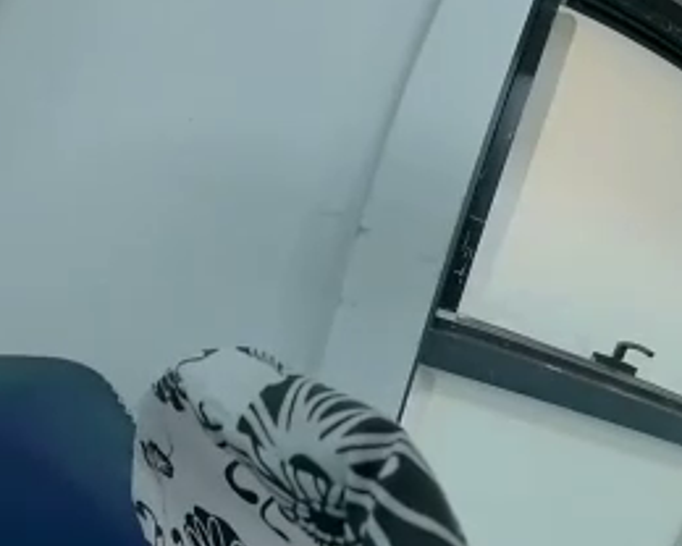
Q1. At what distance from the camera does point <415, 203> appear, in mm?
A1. 405 millimeters

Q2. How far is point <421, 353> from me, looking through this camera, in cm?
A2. 68.3 centimeters

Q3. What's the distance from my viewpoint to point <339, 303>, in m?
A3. 0.410 meters

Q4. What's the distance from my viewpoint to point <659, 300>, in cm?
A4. 69.4 centimeters

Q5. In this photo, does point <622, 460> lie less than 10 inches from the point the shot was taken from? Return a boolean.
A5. False

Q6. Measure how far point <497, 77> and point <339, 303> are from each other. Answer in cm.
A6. 28.6 centimeters

